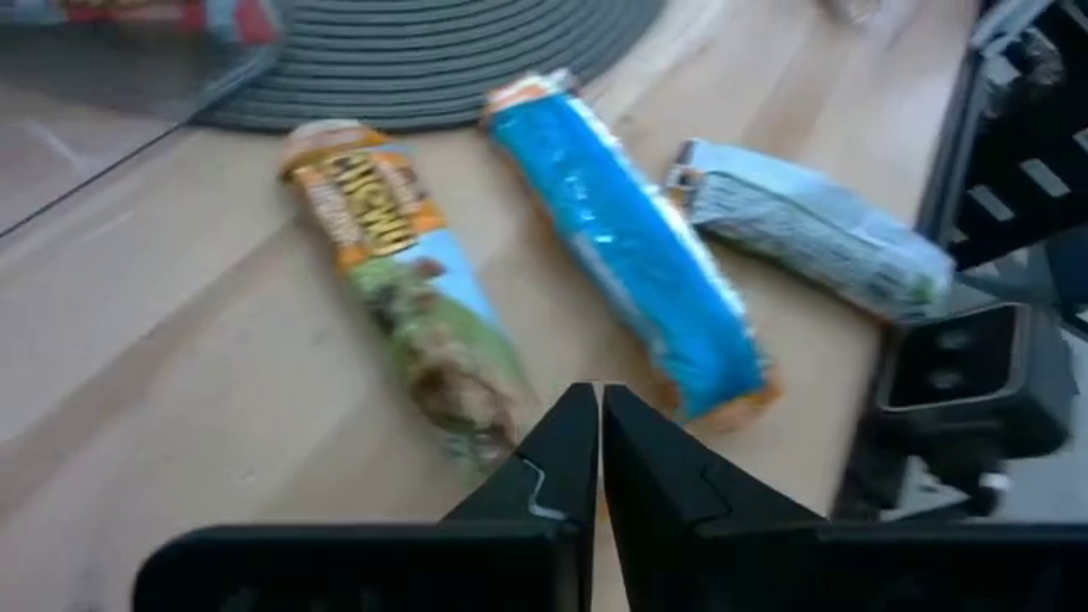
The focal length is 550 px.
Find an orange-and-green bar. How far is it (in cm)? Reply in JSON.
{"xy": [407, 291], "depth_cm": 13.8}
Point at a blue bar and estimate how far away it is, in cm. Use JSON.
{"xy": [628, 247], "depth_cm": 16.6}
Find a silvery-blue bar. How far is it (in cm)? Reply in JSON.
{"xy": [813, 225], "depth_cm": 20.7}
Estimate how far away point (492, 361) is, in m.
0.139
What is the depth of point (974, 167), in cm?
50.4
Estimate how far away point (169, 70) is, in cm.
14.3
